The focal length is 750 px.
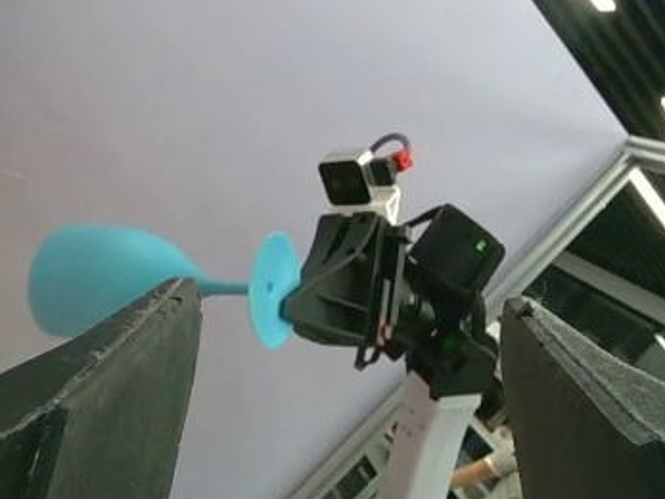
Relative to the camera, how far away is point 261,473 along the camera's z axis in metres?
1.010

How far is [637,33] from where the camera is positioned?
9.915 ft

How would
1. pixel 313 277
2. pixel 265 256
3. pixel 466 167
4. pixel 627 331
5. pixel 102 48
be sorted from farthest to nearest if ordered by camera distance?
pixel 627 331
pixel 466 167
pixel 102 48
pixel 313 277
pixel 265 256

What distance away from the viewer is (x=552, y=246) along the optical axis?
103.4 centimetres

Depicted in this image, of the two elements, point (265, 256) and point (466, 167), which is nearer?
point (265, 256)

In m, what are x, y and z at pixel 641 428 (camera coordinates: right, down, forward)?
(0.033, 0.019, 0.081)

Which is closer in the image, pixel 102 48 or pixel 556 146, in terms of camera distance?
pixel 102 48

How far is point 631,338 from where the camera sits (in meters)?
4.643

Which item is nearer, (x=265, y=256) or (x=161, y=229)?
(x=265, y=256)

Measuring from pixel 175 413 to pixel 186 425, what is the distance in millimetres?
867

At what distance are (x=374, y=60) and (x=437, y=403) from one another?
1.421 ft

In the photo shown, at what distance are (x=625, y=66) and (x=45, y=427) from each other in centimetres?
359.0

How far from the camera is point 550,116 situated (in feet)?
3.267

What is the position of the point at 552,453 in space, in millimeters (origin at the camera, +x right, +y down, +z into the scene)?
(31, 29, 106)

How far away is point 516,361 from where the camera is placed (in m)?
0.129

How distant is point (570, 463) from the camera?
0.322ft

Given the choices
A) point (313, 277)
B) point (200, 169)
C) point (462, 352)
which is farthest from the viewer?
point (200, 169)

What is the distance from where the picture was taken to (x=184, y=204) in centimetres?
88.7

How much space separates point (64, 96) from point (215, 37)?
0.179 m

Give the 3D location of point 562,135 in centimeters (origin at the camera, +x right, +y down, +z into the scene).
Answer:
(31.5, -15.6, 100.9)

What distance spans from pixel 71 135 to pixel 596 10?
2.823 meters

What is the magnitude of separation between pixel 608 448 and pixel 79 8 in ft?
2.699

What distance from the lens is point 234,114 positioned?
876 millimetres
